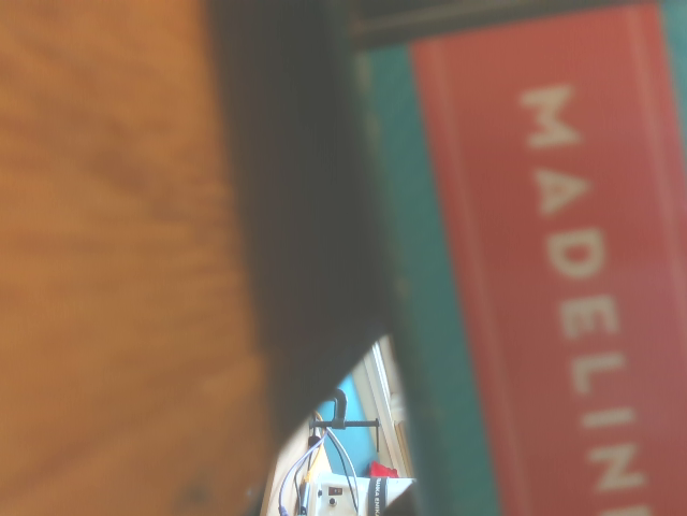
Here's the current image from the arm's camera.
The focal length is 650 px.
**Question:** Find which of the surface at (368, 385) and the surface at (342, 497) lies farther from the camera. Use a full sentence.
**Answer:** Comparing the surface at (368, 385) with the surface at (342, 497), the object at greater depth is the surface at (368, 385).

**Question:** The surface at (277, 492) — depth? Use a full sentence.
**Answer:** The surface at (277, 492) has a depth from the camera of 1.08 meters.

**Question:** What distance separates the surface at (338, 491) from the camera? Use a full sentence.
**Answer:** From the lens, the surface at (338, 491) is about 1.30 meters away.

**Question:** Estimate how far the surface at (342, 497) lies from the surface at (342, 427) in the physical scene. Use a full sentence.
**Answer:** The segment joining the surface at (342, 427) and the surface at (342, 497) has a length of 0.14 meters.

